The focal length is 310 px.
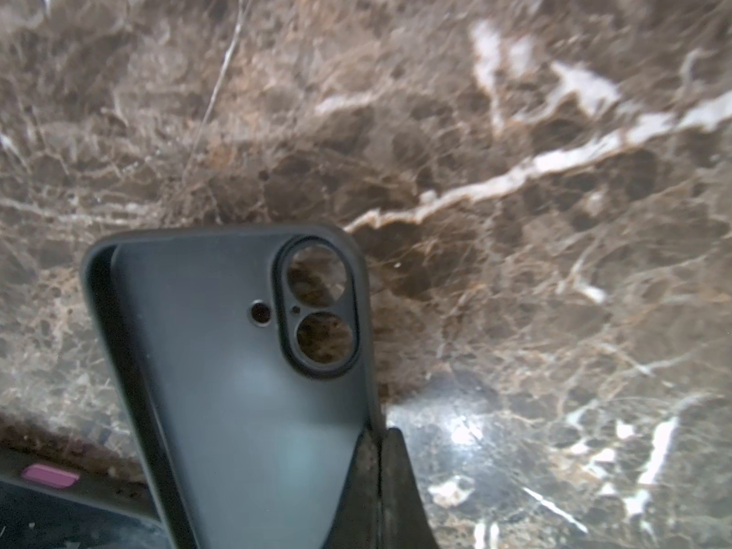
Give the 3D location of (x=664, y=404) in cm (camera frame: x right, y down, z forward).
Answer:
(10.0, 4.1, 9.8)

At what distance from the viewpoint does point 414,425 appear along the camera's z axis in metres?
0.108

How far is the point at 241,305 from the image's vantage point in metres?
0.099

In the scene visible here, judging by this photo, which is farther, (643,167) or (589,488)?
(589,488)

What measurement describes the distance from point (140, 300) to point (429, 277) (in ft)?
0.308

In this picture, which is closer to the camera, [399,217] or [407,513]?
[407,513]

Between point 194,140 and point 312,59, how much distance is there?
0.042m

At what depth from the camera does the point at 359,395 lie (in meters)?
0.101

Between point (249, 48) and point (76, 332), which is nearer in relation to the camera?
point (249, 48)

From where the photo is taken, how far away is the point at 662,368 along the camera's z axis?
96mm

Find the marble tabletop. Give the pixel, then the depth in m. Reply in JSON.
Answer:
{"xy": [559, 266], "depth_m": 0.092}

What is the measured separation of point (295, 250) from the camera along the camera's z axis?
9.6 cm

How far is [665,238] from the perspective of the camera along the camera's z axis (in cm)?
8.8

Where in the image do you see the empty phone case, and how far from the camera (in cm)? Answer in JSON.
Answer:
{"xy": [231, 380], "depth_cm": 10.6}

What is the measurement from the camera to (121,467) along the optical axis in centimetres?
12.3

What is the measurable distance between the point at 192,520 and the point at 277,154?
0.133m

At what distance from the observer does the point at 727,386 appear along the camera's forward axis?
9.5cm

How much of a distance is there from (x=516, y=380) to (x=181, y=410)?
116 mm

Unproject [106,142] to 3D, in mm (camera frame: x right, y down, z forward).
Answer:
(-79, -38, 98)
